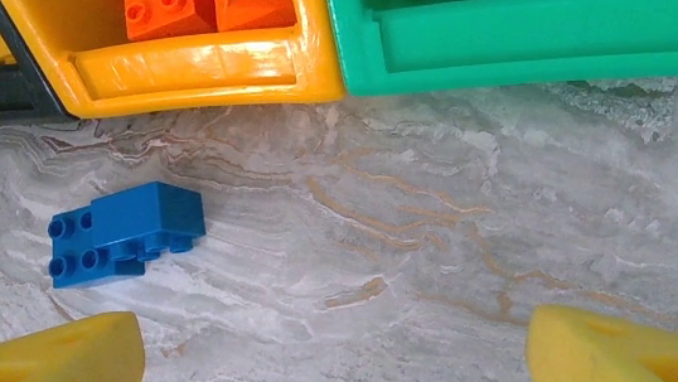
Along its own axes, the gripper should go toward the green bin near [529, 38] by 6.0 cm right and 3.8 cm up.
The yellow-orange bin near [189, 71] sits 12.3 cm from the gripper's fingertips.
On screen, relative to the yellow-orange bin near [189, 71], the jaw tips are lower.
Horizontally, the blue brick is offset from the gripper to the left.
